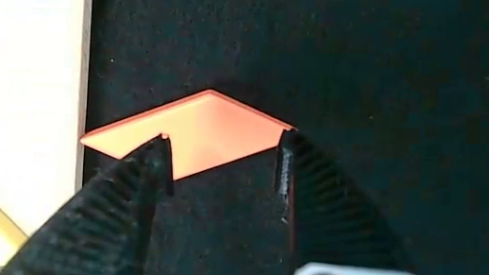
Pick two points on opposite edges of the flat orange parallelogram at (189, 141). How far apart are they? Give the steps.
Actual size ≈ 2.7 cm
Opposite edges: (175, 101), (200, 171)
Size in pixels = sqrt((200 - 175)^2 + (171 - 101)^2) = 74 px
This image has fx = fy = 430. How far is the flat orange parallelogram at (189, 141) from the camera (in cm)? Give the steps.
Depth = focal length * actual size / size in pixels = 430 * 2.7 / 74 = 15.7 cm
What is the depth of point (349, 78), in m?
0.149
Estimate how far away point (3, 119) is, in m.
0.152
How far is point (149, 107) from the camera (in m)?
0.152
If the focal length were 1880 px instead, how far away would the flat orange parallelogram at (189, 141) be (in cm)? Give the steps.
Depth = focal length * actual size / size in pixels = 1880 * 2.7 / 74 = 68.6 cm
